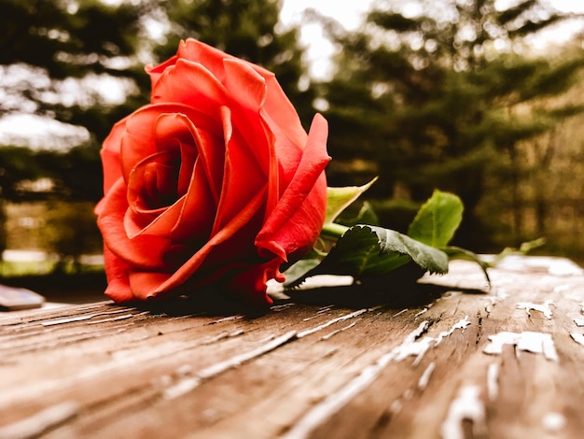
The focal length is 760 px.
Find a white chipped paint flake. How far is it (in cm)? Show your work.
Position in the image: (523, 344)
Endpoints: (489, 339), (554, 346)
Apparent size = √((554 − 489)² + (346 − 339)²) = 65 px
True size ≈ 1.9 cm
Distance = focal length × true size / apparent size = 760 × 1.9 / 65 = 22.2 cm
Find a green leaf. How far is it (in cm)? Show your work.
Position in the image: (377, 255)
Endpoints: (293, 283), (442, 251)
Apparent size = √((442 − 293)² + (283 − 251)²) = 152 px
True size ≈ 5.8 cm
Distance = focal length × true size / apparent size = 760 × 5.8 / 152 = 29.0 cm
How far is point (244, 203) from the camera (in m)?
0.253
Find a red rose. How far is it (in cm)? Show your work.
Position in the image: (210, 181)
Endpoints: (156, 297), (260, 67)
Apparent size = √((260 − 156)² + (297 − 67)²) = 252 px
True size ≈ 8.7 cm
Distance = focal length × true size / apparent size = 760 × 8.7 / 252 = 26.2 cm
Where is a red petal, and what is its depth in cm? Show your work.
Position in the image: (293, 204)
Endpoints: (280, 256), (325, 120)
Apparent size = √((325 − 280)² + (256 − 120)²) = 143 px
True size ≈ 4.8 cm
Distance = focal length × true size / apparent size = 760 × 4.8 / 143 = 25.5 cm
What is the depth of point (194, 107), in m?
0.268
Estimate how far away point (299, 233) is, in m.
0.258
